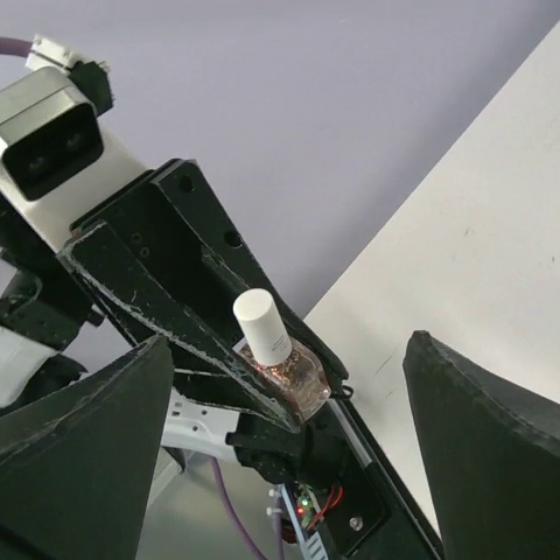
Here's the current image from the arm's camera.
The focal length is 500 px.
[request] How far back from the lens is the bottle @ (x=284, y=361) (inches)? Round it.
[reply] Around 8 in.
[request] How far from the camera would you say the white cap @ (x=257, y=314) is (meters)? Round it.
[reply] It's roughly 0.18 m from the lens.
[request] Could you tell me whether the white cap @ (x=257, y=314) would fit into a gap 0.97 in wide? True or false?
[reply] true
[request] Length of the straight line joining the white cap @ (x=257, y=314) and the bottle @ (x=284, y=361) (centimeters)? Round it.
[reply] Around 3 cm, point to point.
